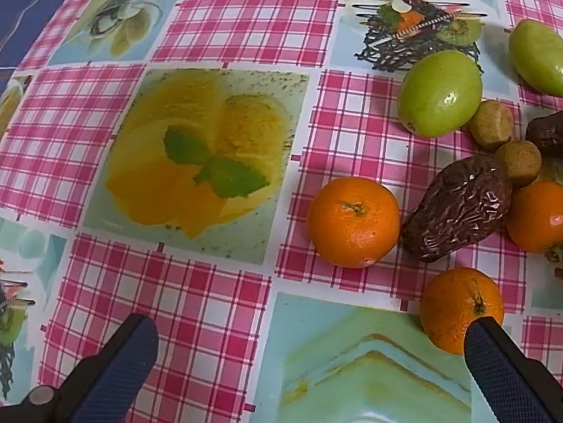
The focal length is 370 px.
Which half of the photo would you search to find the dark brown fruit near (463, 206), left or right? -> right
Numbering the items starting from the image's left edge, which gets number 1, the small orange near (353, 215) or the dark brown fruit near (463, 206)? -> the small orange
